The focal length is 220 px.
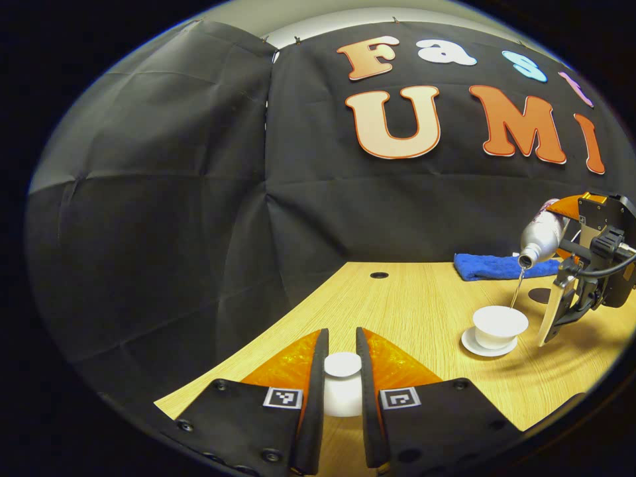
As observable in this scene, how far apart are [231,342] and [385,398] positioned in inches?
23.68

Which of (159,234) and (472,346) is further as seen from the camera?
(159,234)

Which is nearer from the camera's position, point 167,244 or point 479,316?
point 479,316

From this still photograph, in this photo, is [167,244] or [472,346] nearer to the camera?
[472,346]

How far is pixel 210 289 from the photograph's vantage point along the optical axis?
1.596ft

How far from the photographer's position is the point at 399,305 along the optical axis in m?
0.406

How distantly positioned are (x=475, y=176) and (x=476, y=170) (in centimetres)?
2.3

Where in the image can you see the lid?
(342, 384)

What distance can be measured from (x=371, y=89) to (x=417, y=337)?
2.744 ft

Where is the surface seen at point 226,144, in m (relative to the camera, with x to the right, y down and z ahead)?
(-0.277, -0.311, 0.529)

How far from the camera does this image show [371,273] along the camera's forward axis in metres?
0.639

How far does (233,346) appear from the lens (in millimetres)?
513

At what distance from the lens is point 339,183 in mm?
695

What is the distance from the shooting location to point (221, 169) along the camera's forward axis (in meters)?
0.525

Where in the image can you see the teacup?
(499, 326)

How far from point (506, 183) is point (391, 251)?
49.2 centimetres

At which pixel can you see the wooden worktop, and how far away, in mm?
[403,298], 438 mm

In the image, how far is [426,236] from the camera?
63.7 centimetres

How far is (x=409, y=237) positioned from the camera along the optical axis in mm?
664

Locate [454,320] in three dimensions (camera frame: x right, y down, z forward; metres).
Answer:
(0.244, 0.171, 0.301)
